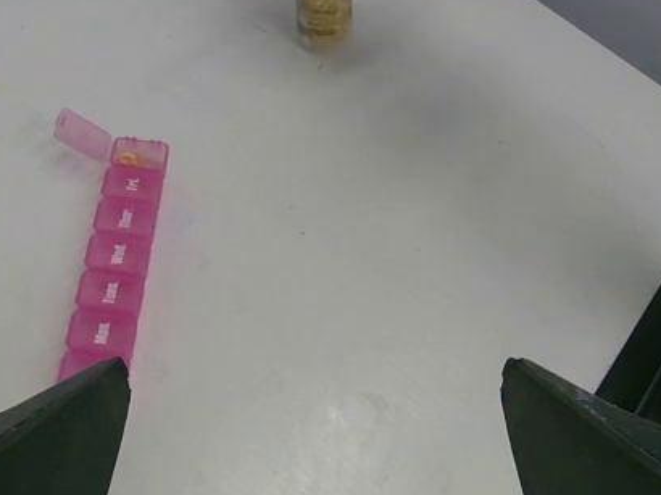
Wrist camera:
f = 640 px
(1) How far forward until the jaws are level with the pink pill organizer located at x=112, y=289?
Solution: 173 mm.
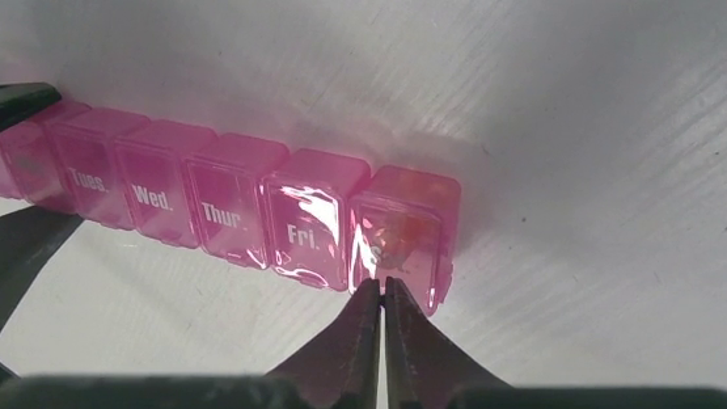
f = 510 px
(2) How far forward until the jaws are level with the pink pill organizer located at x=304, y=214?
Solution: 17 mm.
